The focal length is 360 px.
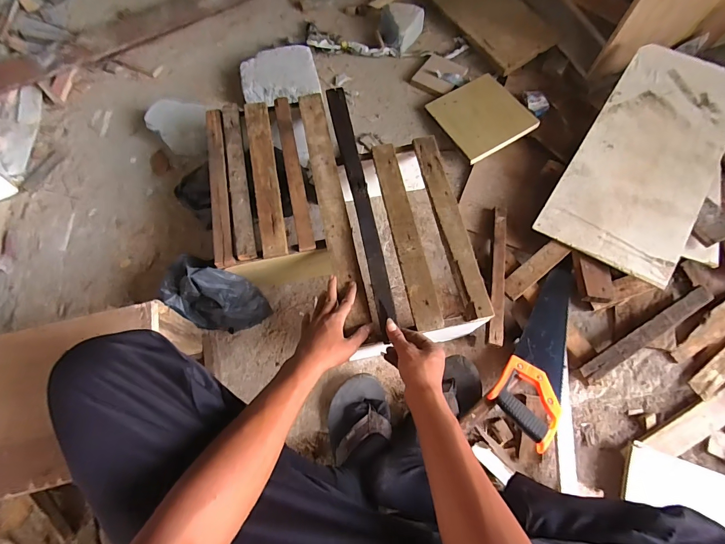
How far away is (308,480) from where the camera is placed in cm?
41.3

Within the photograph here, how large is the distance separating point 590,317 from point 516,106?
54.1 cm

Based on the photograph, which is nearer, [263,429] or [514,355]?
[263,429]

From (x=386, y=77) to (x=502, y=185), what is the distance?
1.566ft

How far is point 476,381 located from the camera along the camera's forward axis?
2.259 feet

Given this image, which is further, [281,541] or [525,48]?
[525,48]

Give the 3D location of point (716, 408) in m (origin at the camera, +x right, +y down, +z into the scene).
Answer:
(0.693, 0.266, 0.703)

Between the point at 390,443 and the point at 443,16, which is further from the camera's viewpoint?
the point at 443,16

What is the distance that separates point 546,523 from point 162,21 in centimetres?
149.2

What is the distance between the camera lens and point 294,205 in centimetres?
67.9

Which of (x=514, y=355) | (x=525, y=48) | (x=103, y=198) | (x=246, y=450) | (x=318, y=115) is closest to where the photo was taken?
(x=246, y=450)

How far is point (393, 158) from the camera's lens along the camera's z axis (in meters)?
0.704

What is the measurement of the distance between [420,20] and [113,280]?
1.085 meters

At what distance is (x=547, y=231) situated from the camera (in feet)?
2.562

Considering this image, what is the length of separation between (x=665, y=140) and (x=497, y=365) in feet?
2.072

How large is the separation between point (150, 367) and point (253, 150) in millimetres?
483

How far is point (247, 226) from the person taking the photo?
2.163ft

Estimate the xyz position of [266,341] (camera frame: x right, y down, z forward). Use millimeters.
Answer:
(-200, 145, 746)

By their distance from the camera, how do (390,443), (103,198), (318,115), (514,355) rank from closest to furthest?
(390,443) → (514,355) → (318,115) → (103,198)

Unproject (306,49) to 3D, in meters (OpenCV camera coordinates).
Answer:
(-0.153, -0.608, 0.984)

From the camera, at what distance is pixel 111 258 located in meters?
0.818

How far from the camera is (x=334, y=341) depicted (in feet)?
1.736

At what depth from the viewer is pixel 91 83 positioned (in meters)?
1.015
